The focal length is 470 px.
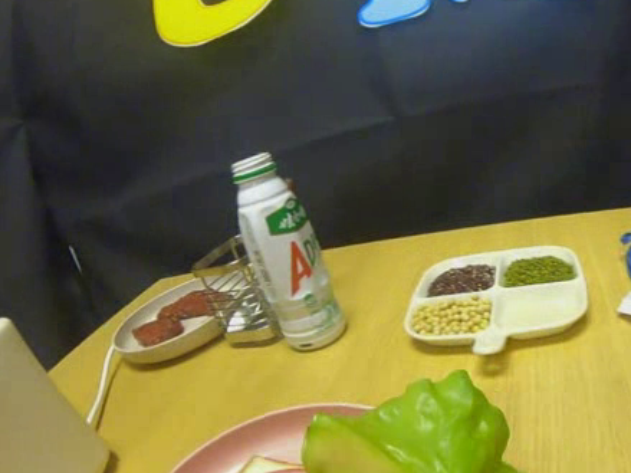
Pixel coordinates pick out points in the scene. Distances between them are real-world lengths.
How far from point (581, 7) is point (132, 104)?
32.85 inches

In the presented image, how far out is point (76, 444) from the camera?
32.8cm

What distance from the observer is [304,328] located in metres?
0.455

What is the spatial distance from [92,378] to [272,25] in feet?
2.246

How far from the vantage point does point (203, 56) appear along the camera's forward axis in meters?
0.817

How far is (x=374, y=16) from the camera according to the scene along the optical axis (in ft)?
2.262

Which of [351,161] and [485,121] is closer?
[485,121]

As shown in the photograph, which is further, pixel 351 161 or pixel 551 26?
pixel 351 161

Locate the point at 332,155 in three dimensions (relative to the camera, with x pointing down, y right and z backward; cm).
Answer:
(-15.5, 2.4, -78.7)

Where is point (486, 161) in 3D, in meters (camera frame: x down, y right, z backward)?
(-0.142, 0.262, -0.704)

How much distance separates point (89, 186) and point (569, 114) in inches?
38.72

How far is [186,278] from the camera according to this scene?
896mm

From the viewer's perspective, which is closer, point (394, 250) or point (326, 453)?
point (326, 453)

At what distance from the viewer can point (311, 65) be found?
0.755 meters

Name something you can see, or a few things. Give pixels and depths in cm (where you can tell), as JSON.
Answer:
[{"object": "wire rack", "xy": [233, 289]}, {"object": "small dish", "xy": [168, 321], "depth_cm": 62.4}, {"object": "bottle", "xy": [288, 253], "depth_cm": 43.3}]

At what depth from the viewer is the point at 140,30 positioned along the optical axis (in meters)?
0.841

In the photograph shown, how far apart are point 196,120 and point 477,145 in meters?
0.516

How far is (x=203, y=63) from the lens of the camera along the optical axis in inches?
32.31
